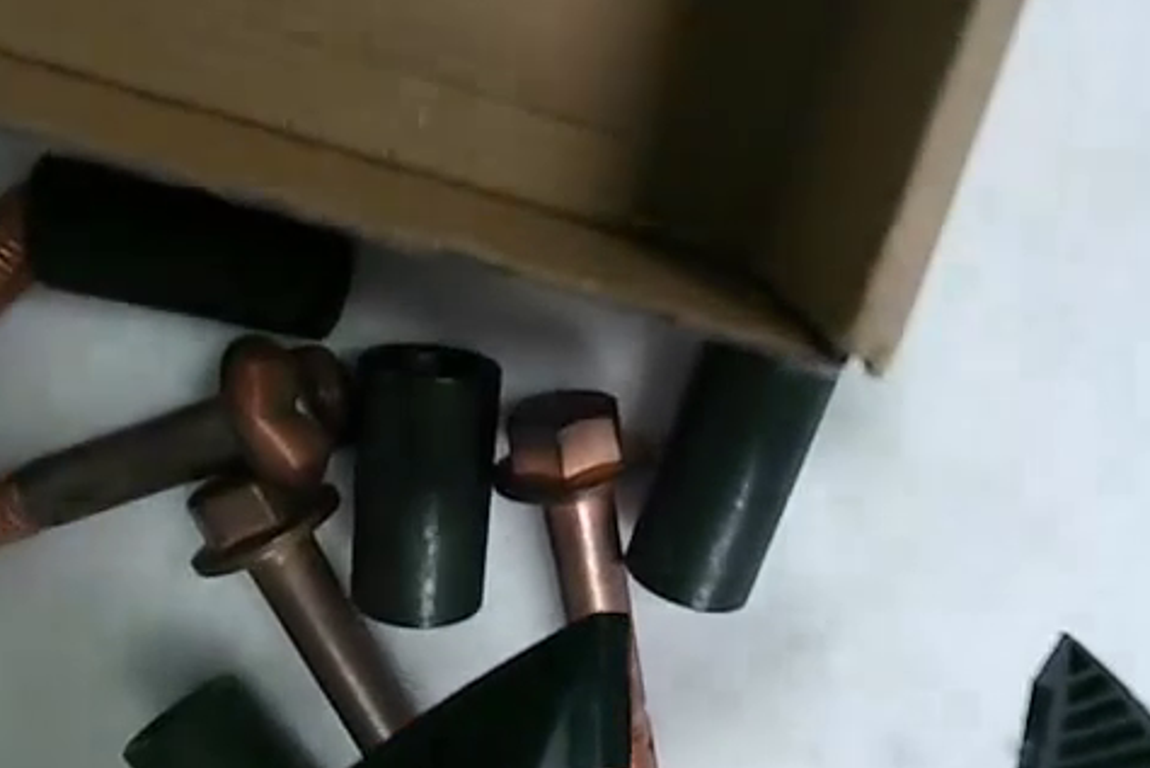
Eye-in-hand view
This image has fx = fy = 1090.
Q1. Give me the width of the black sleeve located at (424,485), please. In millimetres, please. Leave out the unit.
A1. 18

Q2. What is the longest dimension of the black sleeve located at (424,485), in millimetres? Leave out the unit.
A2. 37

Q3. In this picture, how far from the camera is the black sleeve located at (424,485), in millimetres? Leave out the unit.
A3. 139

